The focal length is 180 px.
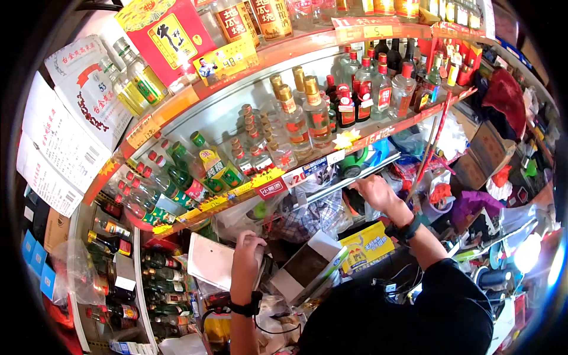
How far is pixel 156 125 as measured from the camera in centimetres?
28.2

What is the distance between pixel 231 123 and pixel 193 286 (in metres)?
0.973

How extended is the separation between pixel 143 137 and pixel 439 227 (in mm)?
1866

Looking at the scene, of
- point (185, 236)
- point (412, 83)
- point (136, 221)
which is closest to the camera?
point (412, 83)

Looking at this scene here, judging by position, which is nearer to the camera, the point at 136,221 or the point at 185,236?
the point at 136,221

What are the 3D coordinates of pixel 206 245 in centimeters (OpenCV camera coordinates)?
(-41.0, 29.8, 77.0)

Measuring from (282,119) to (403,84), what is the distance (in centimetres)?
43.8

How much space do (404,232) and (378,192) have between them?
0.124m

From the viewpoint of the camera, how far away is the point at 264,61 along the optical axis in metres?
0.274

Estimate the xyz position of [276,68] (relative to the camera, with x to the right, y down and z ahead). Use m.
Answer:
(-0.059, -0.435, 0.590)

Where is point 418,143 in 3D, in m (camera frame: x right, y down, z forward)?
(0.735, -0.227, 0.854)

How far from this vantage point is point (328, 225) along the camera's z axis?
103.3cm

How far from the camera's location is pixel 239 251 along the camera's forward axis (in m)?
0.412

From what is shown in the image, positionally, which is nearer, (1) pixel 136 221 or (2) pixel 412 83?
(2) pixel 412 83

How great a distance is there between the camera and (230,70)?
265mm

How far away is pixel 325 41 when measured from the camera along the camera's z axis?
268 millimetres

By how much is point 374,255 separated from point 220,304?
110.8 centimetres

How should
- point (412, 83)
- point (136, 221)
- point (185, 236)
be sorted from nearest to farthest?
point (412, 83)
point (136, 221)
point (185, 236)

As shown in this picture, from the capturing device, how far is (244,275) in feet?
1.259

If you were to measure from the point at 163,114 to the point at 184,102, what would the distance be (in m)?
0.052

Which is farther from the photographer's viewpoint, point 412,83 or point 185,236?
point 185,236

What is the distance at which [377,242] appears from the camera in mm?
1245

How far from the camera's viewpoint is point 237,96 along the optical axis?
0.634 meters
